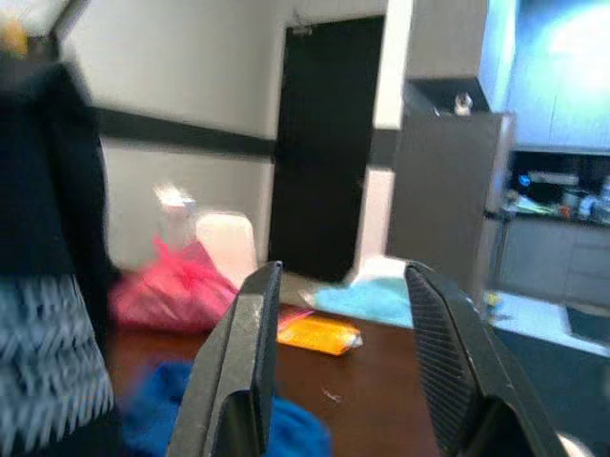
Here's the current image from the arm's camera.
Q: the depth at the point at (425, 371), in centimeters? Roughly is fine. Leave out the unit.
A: 9
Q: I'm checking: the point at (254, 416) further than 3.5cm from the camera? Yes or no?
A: Yes
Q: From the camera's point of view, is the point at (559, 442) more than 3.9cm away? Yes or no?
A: Yes
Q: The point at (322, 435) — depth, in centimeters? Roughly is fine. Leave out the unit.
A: 35
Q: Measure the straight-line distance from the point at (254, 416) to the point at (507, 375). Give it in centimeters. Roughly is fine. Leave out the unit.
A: 5
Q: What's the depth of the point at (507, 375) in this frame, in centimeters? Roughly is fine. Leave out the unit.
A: 7
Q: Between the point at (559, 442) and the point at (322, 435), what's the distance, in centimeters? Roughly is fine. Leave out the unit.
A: 33
